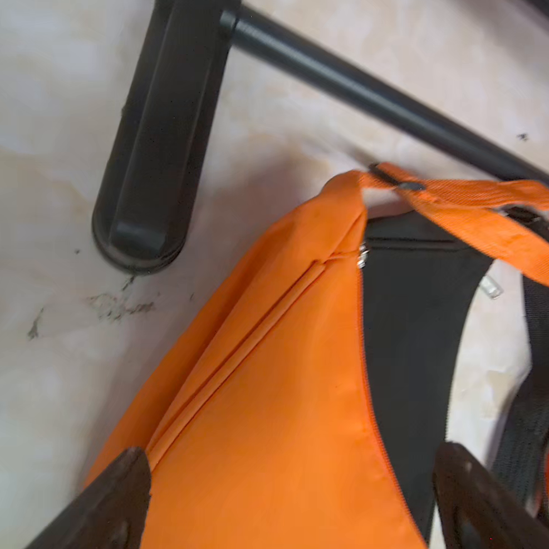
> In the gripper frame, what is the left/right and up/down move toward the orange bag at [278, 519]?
0.2 inches to the left, 3.1 inches down
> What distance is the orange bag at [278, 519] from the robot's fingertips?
about 3.4 inches
